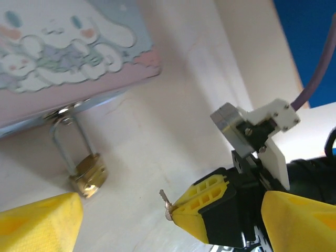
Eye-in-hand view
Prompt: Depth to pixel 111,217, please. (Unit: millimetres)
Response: 187 millimetres

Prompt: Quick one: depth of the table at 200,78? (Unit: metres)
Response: 0.385 metres

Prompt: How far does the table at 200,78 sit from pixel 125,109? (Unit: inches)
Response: 7.8 inches

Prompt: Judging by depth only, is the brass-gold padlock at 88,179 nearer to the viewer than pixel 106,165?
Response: yes

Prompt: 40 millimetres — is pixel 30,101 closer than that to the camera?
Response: no

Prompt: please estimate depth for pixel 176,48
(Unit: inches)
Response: 13.7 inches

